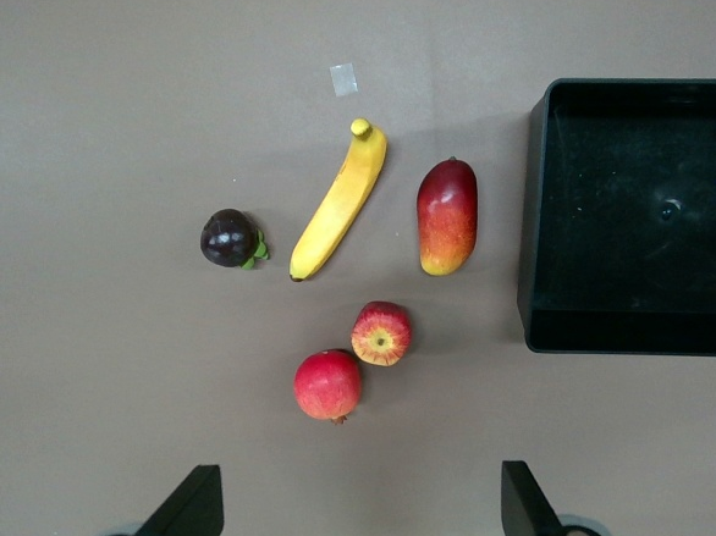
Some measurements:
Nudging the banana sideways with fingers on its left side in the camera's view: away from the gripper or toward the gripper?
A) away from the gripper
B) toward the gripper
B) toward the gripper
Starting from the middle of the photo, should the arm slide right or left to touch the box near column 534, row 241?
A) left
B) right
B) right
With y measured downward from the top of the image, whose center has the higher y number, the apple or the banana?
A) the apple
B) the banana
A) the apple
